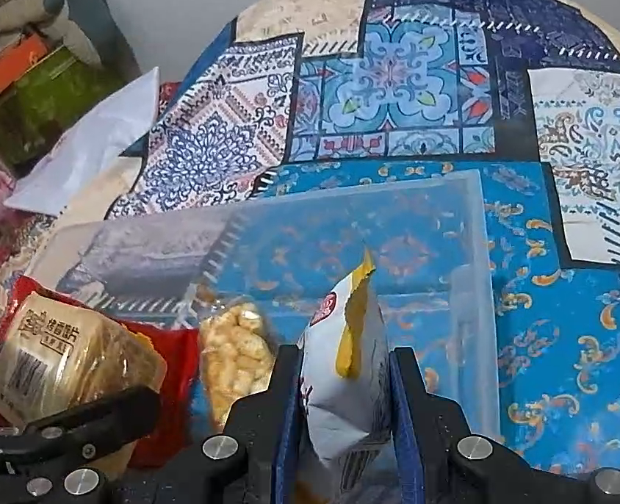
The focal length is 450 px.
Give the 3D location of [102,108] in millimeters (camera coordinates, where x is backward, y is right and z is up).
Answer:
(-917, -472, 321)

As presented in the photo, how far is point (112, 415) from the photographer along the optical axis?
0.424 feet

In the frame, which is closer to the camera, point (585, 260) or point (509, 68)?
point (585, 260)

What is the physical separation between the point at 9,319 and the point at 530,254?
29.1 cm

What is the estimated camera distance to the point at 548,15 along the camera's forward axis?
0.41 meters

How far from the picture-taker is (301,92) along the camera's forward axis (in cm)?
43.7

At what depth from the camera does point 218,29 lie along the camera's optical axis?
1411mm

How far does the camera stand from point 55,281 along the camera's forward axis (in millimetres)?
377

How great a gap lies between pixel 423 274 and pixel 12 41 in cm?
170.1

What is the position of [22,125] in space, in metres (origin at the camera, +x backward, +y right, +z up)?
(-1.327, -1.021, 0.441)

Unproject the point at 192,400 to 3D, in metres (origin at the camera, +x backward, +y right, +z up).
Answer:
(-0.228, -0.063, -0.078)

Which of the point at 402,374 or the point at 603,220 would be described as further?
the point at 603,220

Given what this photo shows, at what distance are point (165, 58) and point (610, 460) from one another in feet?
5.76

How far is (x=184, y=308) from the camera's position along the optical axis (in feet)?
0.93

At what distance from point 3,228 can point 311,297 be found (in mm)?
974

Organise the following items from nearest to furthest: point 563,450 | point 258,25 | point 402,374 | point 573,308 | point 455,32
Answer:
point 402,374 < point 563,450 < point 573,308 < point 455,32 < point 258,25

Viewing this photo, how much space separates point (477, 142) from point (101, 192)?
1.287ft

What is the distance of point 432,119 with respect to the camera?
383 mm

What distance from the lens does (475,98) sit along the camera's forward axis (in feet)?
1.22

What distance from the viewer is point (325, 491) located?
0.318 ft

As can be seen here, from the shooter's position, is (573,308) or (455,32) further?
(455,32)

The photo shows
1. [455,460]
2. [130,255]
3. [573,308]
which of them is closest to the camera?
[455,460]

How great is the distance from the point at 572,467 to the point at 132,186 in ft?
1.52
